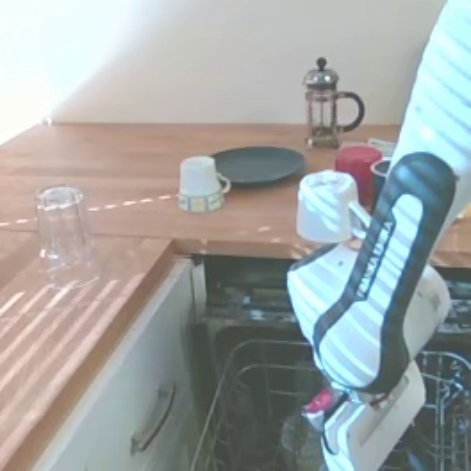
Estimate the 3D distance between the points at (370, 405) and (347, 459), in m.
0.074
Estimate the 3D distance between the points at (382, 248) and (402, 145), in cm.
9.6
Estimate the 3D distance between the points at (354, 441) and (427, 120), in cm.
37.4
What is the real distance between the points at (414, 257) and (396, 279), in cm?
2.8
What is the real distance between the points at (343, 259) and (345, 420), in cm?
18.2
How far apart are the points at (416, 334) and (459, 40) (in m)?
0.287
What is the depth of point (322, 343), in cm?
70.5
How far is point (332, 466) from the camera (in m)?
0.792
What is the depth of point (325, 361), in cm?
70.7
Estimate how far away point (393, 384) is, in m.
0.686
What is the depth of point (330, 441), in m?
0.781
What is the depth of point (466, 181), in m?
0.617
